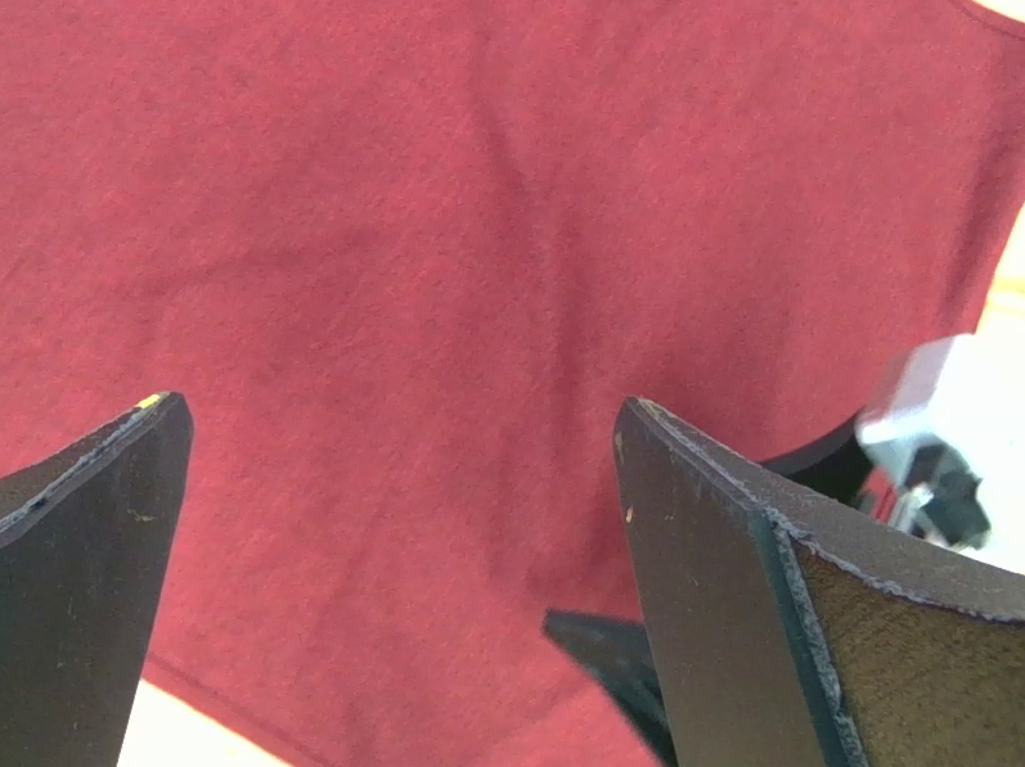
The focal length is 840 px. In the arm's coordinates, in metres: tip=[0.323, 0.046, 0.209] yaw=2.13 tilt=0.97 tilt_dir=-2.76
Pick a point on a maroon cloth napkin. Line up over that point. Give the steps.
Maroon cloth napkin: pixel (413, 145)
Going straight down, the gripper lands at: (282, 391)
Offset right in the picture ≈ 0.051 m
Offset up in the picture ≈ 0.105 m
Picture right, in the arm's axes = (cos(yaw), sin(yaw)) = (cos(2.13), sin(2.13)) = (-0.531, 0.848)
Picture up, in the arm's axes = (-sin(yaw), cos(yaw)) = (-0.848, -0.531)
Move = offset right × picture right + offset up × picture up = 0.051 × (-0.531, 0.848) + 0.105 × (-0.848, -0.531) = (-0.116, -0.013) m
Target = tip + move = (0.323, 0.046) + (-0.116, -0.013) = (0.207, 0.033) m
Distance to move = √((-0.116)² + (-0.013)²) = 0.117 m
Lined up already (within 0.02 m)? 0.117 ≥ 0.02, so no
